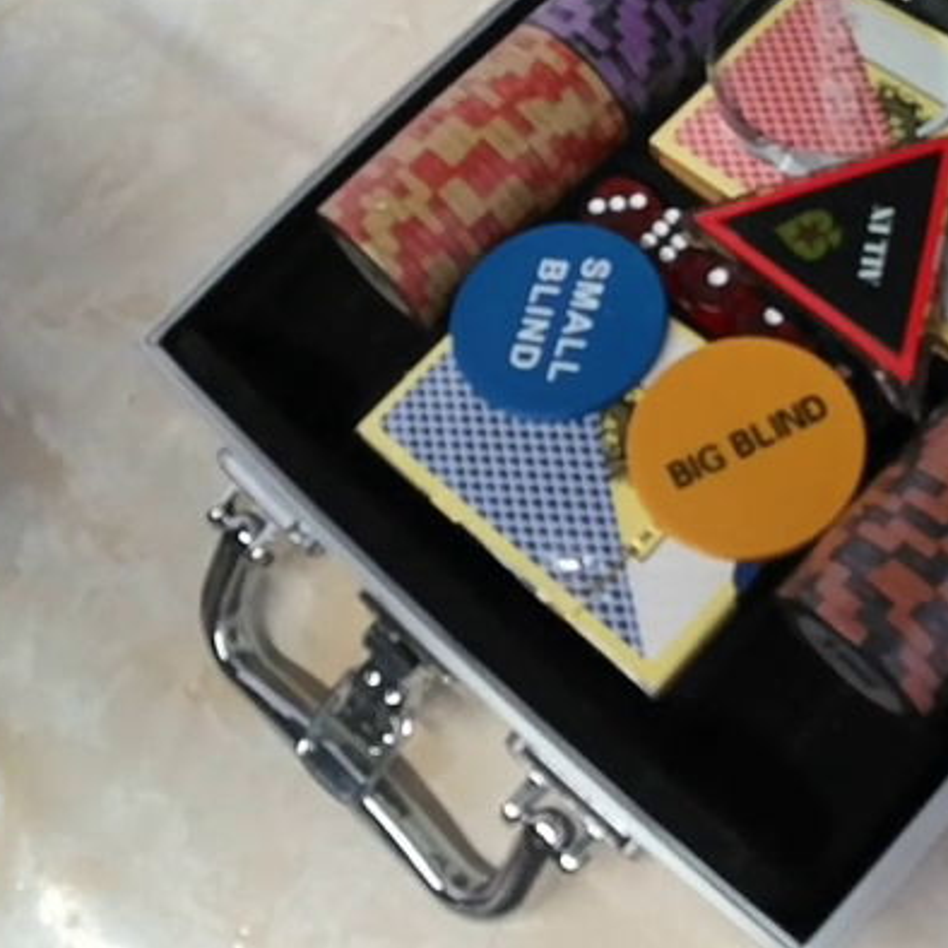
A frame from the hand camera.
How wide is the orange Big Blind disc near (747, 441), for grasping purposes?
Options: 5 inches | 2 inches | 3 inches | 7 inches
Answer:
2 inches
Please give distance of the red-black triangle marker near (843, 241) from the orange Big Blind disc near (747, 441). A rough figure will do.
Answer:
2 inches
